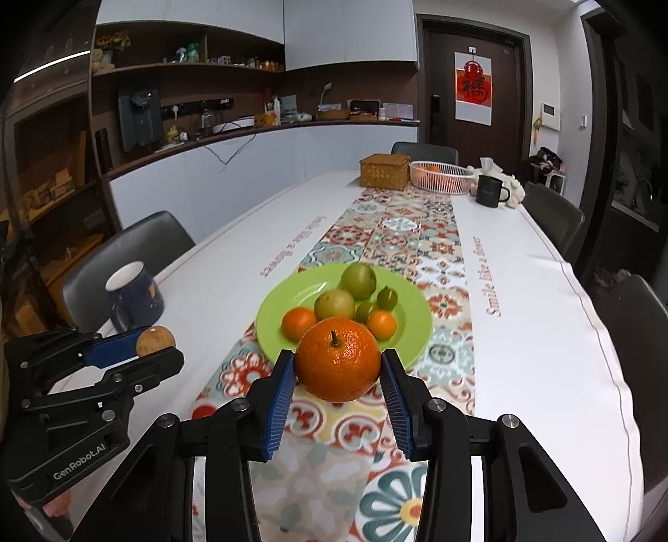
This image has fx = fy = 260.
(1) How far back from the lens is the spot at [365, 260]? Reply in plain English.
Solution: The spot at [365, 260] lies at roughly 45.6 centimeters from the camera.
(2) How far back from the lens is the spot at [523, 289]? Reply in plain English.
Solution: The spot at [523, 289] lies at roughly 36.9 centimeters from the camera.
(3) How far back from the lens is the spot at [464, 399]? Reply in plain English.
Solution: The spot at [464, 399] lies at roughly 23.0 centimeters from the camera.
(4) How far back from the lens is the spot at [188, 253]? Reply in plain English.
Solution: The spot at [188, 253] lies at roughly 52.0 centimeters from the camera.
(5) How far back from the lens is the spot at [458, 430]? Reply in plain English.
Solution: The spot at [458, 430] lies at roughly 6.2 centimeters from the camera.
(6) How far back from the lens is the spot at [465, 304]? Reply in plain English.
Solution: The spot at [465, 304] lies at roughly 34.8 centimeters from the camera.
